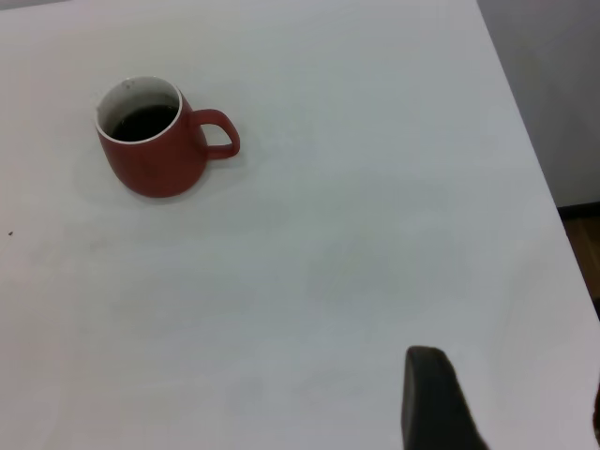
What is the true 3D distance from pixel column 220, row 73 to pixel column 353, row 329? Roughly 0.325 metres.
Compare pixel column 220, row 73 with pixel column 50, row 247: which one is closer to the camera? Pixel column 50, row 247.
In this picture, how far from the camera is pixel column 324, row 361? Roughly 0.473 metres.
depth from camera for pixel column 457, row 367 Roughly 0.467 metres.
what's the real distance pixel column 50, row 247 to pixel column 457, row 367 Roughly 0.378 metres.
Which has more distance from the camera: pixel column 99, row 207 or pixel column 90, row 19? Pixel column 90, row 19.
